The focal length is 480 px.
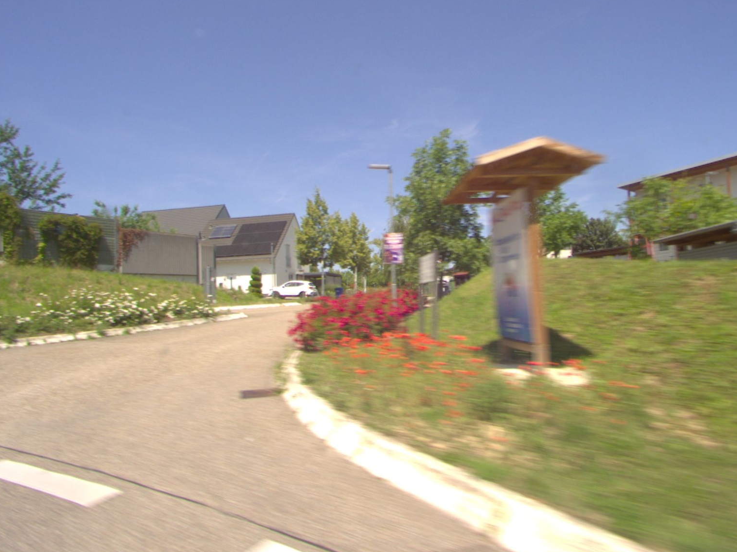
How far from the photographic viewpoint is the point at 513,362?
22.0 ft

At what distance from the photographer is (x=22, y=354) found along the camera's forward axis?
31.7 feet

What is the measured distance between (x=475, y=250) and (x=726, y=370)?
14298 millimetres

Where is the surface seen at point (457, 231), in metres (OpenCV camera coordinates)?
(3.77, -1.81, 19.78)

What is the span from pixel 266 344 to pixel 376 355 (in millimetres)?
5518

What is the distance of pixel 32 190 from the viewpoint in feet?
97.7

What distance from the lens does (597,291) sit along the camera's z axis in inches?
293

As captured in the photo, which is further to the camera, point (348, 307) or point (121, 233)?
point (121, 233)

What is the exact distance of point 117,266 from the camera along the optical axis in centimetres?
2890

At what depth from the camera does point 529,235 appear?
5273 millimetres

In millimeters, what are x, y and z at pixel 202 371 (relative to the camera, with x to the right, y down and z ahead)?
(-2677, 1492, 7908)

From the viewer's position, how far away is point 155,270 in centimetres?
3055

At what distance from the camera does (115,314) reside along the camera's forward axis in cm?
1386

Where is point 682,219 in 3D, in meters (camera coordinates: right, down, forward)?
(9.63, -1.66, 13.96)

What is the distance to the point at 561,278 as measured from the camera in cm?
893

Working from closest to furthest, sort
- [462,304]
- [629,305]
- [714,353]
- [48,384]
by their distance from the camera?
[714,353], [629,305], [48,384], [462,304]

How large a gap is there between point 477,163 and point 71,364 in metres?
7.75

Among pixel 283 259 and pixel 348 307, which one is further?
pixel 283 259

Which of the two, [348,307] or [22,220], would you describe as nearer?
[348,307]

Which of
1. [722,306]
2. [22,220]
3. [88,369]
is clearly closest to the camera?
[722,306]

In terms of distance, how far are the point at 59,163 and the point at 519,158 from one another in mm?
32971

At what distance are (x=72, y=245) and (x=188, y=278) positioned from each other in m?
6.88

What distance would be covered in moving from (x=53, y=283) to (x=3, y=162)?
10233mm
